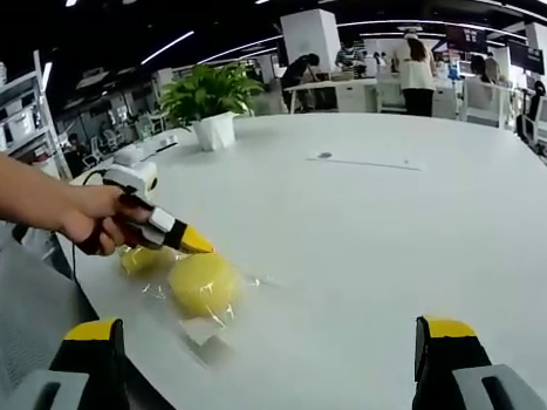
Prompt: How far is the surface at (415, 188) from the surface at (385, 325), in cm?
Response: 31.0 cm

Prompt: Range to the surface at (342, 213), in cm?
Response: 39.3 cm

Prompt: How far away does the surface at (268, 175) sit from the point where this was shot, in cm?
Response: 59.4 cm

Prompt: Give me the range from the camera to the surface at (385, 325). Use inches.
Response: 8.1 in

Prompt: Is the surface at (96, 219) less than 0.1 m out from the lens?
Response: No

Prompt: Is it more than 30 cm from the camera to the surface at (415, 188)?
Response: Yes

